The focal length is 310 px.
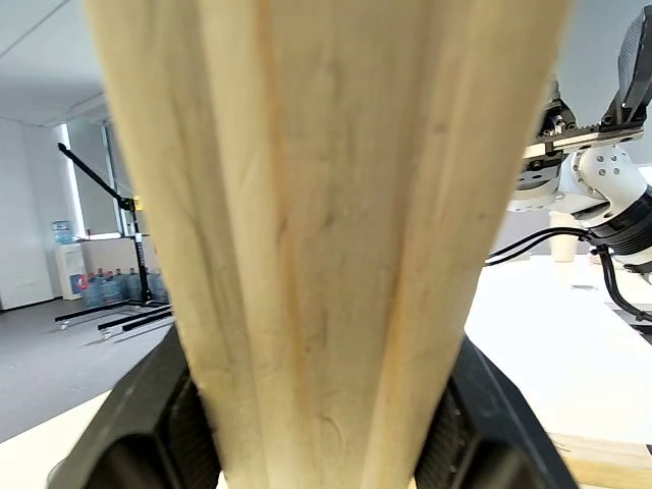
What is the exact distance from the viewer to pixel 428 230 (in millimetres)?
41

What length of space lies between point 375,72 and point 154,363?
0.061m

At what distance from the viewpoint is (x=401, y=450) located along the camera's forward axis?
0.061 m

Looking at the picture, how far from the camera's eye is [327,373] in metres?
0.053

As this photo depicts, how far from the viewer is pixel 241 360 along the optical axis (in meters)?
0.052

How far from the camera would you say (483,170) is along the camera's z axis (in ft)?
0.124

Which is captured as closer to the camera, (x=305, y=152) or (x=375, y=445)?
(x=305, y=152)

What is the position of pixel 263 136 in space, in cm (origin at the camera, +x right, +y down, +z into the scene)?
(-0.7, -1.5, 3.6)

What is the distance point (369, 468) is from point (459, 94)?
0.067 meters

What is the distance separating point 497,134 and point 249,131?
0.029m

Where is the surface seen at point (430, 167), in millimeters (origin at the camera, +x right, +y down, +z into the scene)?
(13, -12, 38)

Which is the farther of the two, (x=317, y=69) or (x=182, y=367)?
(x=182, y=367)

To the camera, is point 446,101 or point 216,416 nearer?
point 446,101

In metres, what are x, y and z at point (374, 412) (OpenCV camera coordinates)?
(0.009, 0.026, 0.057)

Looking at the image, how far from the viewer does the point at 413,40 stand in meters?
0.032

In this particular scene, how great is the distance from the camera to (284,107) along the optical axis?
35 millimetres

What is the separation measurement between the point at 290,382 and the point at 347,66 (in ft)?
0.155

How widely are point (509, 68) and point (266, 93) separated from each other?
2.6 cm

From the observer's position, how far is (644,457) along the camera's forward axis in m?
0.229

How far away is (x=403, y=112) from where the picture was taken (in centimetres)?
3.5
